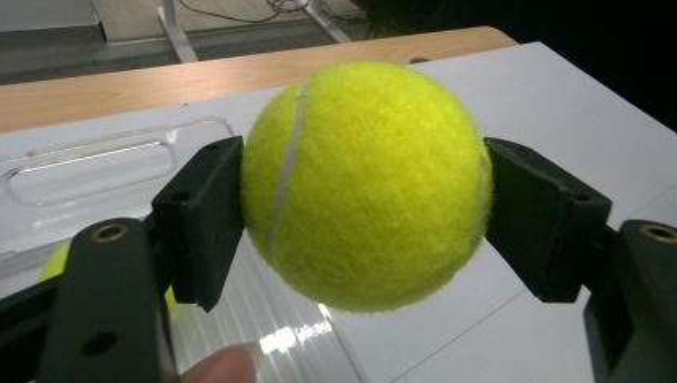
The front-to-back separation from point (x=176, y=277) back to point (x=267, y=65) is 371mm.
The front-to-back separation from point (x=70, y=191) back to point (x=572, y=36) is 851mm.
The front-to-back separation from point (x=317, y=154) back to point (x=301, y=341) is 144mm.
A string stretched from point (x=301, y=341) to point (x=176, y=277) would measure 160mm.
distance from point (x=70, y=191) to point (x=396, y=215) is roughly 278mm
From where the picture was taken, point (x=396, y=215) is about 73mm away.
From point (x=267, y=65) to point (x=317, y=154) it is 414mm.
